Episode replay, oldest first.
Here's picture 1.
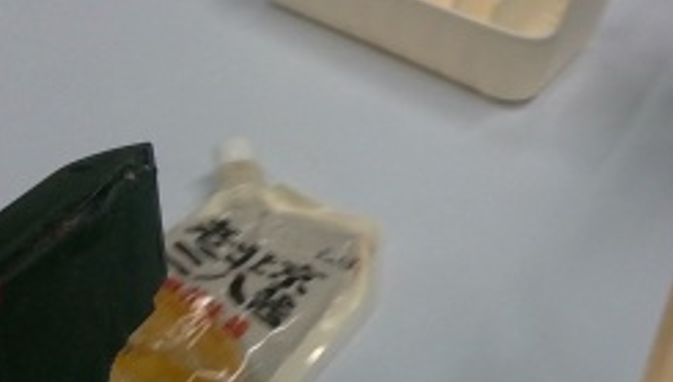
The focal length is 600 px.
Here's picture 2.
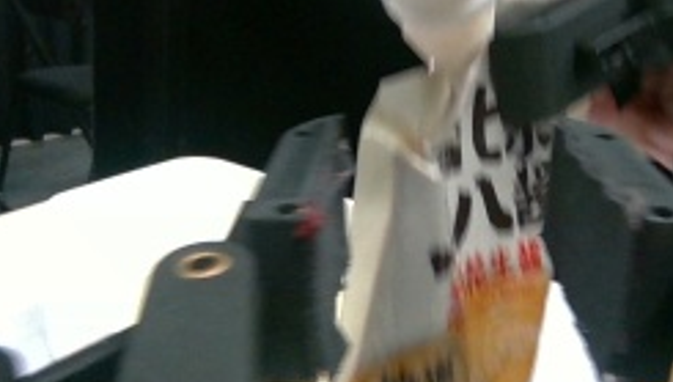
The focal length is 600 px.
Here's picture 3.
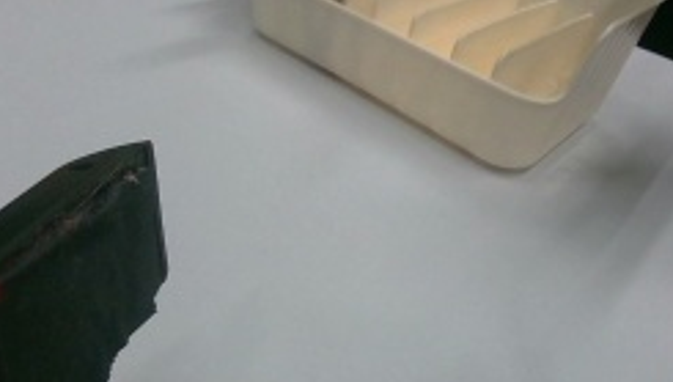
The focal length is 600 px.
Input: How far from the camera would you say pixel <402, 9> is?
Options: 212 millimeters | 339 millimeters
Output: 339 millimeters
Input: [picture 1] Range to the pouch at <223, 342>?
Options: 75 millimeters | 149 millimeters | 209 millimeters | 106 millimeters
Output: 209 millimeters
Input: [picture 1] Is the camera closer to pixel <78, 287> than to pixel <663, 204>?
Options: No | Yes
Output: Yes
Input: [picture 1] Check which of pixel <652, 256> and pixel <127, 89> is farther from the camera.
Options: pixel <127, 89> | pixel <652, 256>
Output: pixel <127, 89>
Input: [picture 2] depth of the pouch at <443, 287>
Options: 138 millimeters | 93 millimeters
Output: 138 millimeters
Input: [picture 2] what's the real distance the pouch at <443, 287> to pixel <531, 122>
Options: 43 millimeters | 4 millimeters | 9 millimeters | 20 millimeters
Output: 43 millimeters
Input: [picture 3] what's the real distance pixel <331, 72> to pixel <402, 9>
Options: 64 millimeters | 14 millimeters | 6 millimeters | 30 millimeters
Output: 64 millimeters
